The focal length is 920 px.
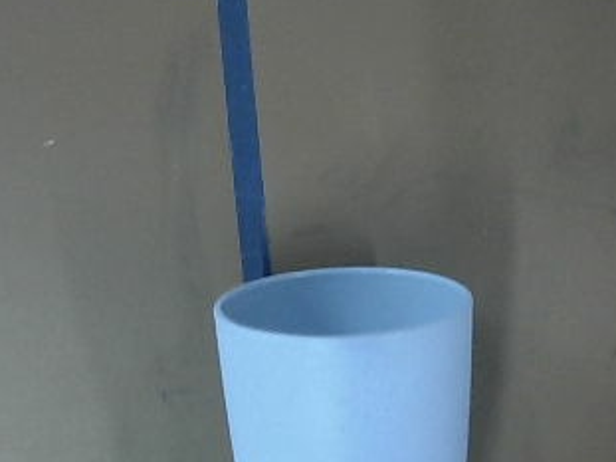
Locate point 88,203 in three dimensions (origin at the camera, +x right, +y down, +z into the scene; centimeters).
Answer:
(-7.4, -0.9, 30.8)

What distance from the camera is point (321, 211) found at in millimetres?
313

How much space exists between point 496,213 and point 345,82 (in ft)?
0.225

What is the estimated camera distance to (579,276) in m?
0.321

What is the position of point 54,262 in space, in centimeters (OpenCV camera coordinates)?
(-8.6, 1.1, 31.0)

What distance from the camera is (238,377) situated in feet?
0.853

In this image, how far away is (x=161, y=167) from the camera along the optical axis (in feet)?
1.013

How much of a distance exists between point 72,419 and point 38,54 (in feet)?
0.406

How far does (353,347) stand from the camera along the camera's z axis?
24.2cm

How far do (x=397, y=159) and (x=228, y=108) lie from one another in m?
0.060

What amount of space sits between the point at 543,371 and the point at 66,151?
0.594 feet

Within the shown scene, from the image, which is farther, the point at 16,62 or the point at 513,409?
the point at 513,409

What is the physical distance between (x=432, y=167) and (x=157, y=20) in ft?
0.343

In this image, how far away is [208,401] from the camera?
1.042 ft

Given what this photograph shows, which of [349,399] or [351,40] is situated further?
[351,40]

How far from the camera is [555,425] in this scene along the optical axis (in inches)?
12.83

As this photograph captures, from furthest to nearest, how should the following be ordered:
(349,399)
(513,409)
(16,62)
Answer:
(513,409) → (16,62) → (349,399)

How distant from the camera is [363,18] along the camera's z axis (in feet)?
1.011

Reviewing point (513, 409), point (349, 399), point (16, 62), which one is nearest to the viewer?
point (349, 399)

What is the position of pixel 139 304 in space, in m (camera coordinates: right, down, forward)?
(-0.057, 0.025, 0.313)

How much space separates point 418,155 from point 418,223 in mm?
23

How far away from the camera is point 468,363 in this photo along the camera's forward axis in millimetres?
266
